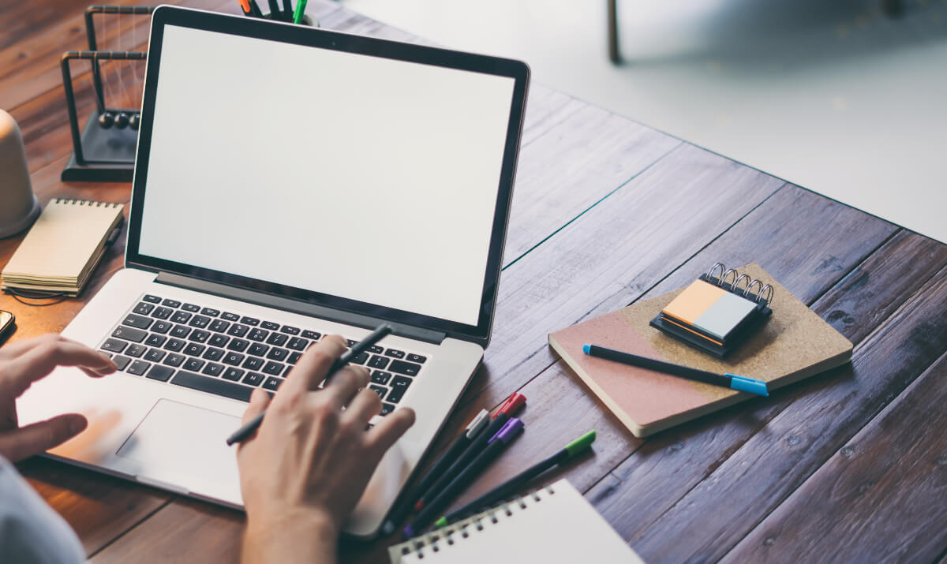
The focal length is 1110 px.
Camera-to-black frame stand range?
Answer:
112.8cm
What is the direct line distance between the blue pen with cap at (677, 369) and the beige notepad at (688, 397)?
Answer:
2.7cm
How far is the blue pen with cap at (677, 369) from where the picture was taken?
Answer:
84.5cm
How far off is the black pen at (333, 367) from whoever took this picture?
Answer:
79.1cm
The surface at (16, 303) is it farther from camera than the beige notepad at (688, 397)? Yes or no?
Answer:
yes
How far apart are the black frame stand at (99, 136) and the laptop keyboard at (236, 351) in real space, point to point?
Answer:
38.5cm
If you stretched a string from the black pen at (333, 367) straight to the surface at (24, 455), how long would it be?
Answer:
23.0cm
